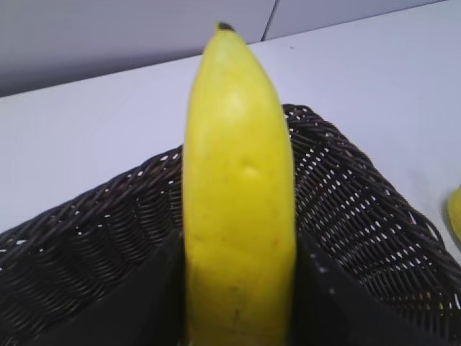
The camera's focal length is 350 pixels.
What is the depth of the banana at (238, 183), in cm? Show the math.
Real span ≈ 3.0 cm
Opposite edges: (182, 185), (293, 183)
Span in the image = √((293 − 182)² + (185 − 183)²) = 111 px
Depth = focal length × real span ÷ span in the image = 350 × 3.0 ÷ 111 = 9.5 cm
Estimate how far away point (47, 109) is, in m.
0.348
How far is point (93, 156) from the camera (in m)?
0.328
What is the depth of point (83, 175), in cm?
31.7
